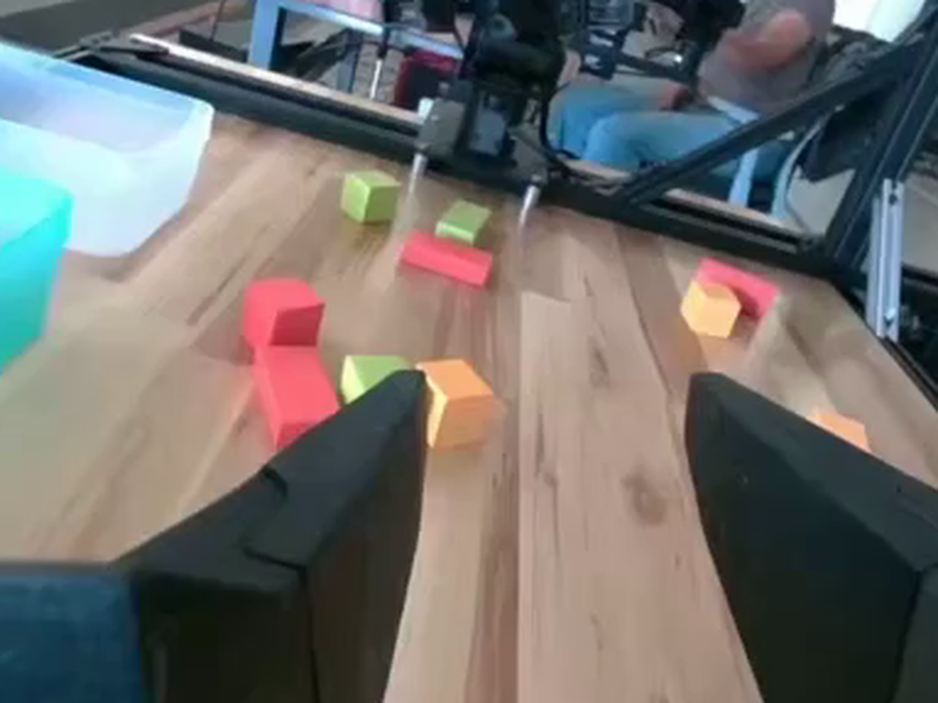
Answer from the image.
Query: In this picture, the orange block at (461, 412) is left of the gripper or right?
Result: Confirmed: left.
Query: how about the orange block at (461, 412), up or down from the gripper's centerline in the gripper cam?
Result: That's a move down.
Query: What's the along-axis gap between the gripper tips and the orange block at (461, 412)? Use millimeters.
Result: Still 231 mm.
